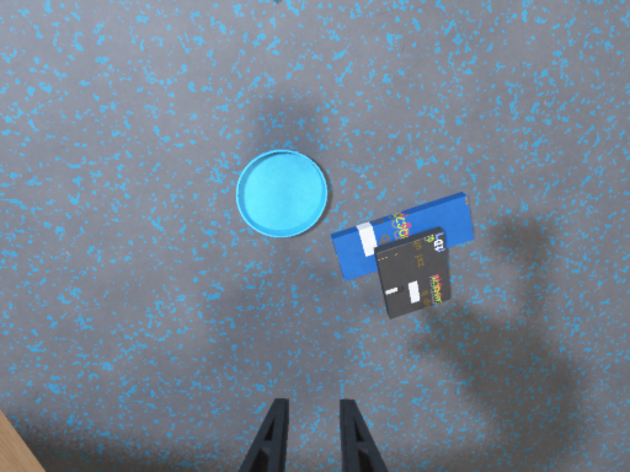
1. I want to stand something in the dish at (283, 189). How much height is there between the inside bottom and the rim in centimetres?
1 centimeter
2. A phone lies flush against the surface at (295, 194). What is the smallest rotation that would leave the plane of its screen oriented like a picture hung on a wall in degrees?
90 degrees
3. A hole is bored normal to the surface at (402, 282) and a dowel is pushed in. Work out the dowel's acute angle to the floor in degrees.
78 degrees
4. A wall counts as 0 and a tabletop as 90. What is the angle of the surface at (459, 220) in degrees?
90 degrees
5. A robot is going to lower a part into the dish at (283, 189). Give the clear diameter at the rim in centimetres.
6 centimeters
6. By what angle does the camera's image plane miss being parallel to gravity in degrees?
66 degrees
